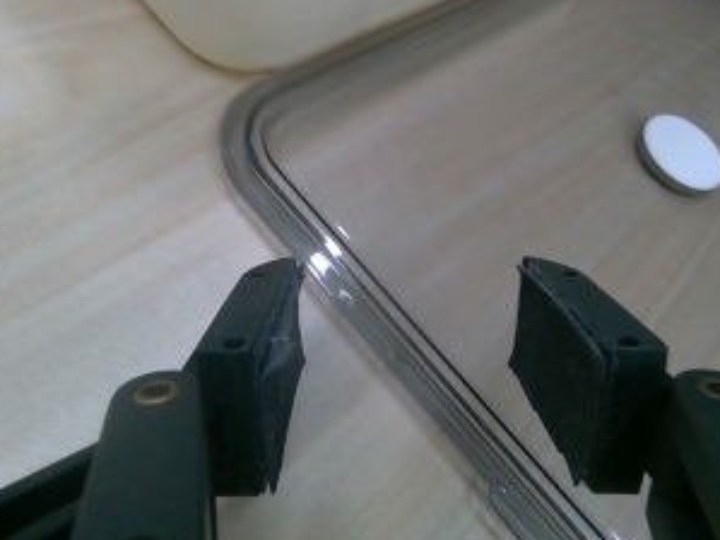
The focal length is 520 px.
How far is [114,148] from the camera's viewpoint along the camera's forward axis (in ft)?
0.469

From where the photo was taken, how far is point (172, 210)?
140mm

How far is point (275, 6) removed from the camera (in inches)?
5.60

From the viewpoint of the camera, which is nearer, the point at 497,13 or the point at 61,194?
the point at 61,194

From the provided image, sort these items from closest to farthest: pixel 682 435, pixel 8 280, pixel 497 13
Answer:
1. pixel 682 435
2. pixel 8 280
3. pixel 497 13

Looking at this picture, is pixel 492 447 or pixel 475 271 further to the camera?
pixel 475 271

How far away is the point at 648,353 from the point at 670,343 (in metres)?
0.116

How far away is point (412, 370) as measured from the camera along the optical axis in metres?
0.139

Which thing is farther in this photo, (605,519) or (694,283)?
(694,283)

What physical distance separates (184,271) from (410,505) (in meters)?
0.080

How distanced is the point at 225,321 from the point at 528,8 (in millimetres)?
213

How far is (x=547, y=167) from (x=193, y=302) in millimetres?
130

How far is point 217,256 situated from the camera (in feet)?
0.452

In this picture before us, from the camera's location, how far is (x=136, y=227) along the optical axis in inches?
5.32

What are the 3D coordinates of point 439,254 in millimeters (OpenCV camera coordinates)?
(24, -5, 157)

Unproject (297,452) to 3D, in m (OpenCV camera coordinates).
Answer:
(-0.015, 0.043, 0.123)

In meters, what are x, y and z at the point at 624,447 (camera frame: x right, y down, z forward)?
(0.038, 0.025, 0.074)

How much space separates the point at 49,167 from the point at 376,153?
0.093m

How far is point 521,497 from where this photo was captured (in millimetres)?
132

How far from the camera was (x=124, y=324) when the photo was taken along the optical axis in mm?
124

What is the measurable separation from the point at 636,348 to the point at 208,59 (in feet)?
0.469

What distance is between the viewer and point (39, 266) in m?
0.125

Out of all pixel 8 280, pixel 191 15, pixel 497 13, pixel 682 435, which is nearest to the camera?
pixel 682 435
